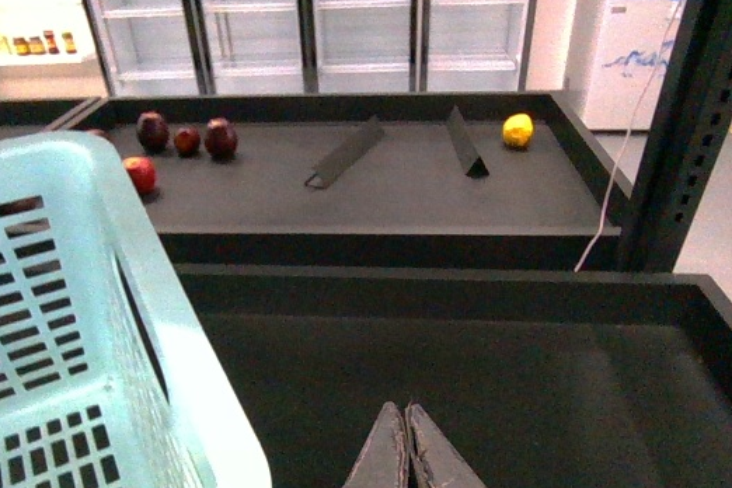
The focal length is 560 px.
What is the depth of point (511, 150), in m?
1.25
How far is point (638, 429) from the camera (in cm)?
61.8
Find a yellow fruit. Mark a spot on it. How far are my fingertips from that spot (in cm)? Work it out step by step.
Where the fingertips would meet: at (400, 425), depth: about 10.0 cm
Yellow fruit: at (519, 129), depth: about 124.0 cm
Forward = object depth - fingertip depth = 124.0 - 10.0 = 114.0 cm
Right of the fingertips: about 35.5 cm
Down from the fingertips: about -40.2 cm
Total distance = sqrt(forward^2 + right^2 + down^2) = sqrt(114.0^2 + 35.5^2 + (-40.2)^2) = 126.0 cm
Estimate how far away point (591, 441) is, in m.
0.60
